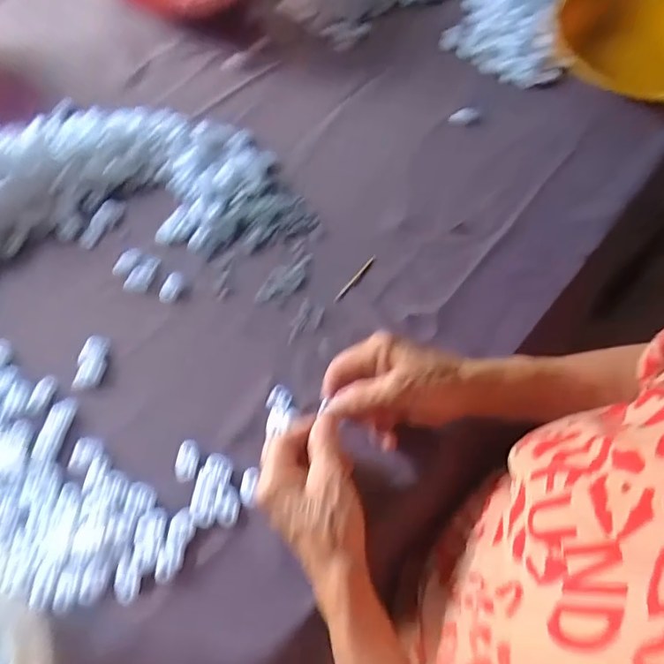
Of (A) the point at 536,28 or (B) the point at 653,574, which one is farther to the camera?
(A) the point at 536,28

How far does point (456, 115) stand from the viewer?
61.9 cm

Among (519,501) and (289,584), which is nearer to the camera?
(519,501)

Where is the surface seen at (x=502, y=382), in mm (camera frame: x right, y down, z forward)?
(131, 39, 394)

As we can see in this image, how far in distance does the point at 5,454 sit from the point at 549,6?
2.675ft

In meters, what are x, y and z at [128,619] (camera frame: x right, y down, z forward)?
(-0.143, 0.202, 0.363)

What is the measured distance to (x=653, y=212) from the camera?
2.454 feet

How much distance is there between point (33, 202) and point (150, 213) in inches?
4.34

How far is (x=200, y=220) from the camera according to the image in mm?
533

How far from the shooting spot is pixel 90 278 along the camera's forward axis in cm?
54.3

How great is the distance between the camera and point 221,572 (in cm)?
38.6

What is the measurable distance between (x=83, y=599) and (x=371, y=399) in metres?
0.25

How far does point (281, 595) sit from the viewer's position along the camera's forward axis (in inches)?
15.00

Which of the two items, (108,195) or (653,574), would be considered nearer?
(653,574)

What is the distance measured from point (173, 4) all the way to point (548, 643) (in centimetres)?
74.0

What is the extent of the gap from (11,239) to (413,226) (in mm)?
406

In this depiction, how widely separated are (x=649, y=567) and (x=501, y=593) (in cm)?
10.3

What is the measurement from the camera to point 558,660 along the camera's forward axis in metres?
0.23

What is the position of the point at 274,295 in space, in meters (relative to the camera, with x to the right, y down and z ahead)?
(-0.056, -0.036, 0.501)

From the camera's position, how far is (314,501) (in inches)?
13.61

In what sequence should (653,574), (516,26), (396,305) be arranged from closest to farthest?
1. (653,574)
2. (396,305)
3. (516,26)

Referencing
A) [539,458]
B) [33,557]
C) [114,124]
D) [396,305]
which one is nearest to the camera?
[539,458]

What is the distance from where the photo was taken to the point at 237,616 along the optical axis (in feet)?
1.23
